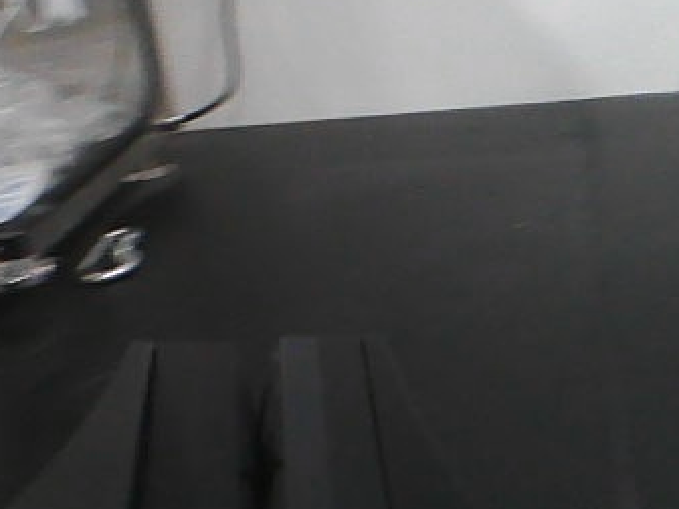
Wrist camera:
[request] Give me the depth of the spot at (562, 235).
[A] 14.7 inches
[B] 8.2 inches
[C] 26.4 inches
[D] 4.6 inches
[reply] C
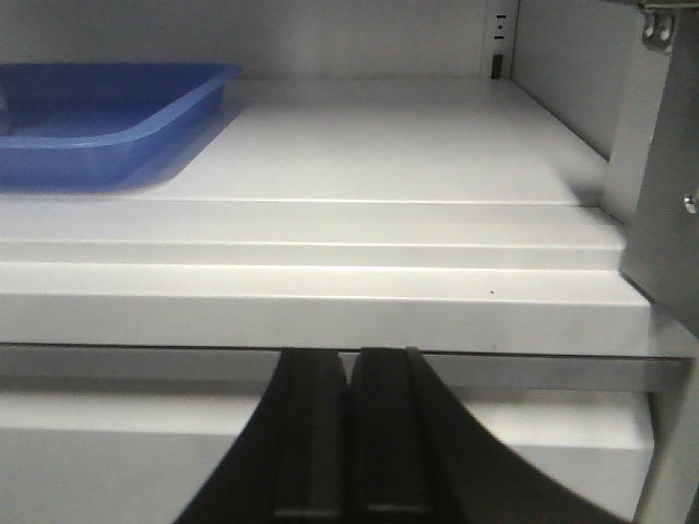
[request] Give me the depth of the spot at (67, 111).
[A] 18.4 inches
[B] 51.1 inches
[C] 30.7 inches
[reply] A
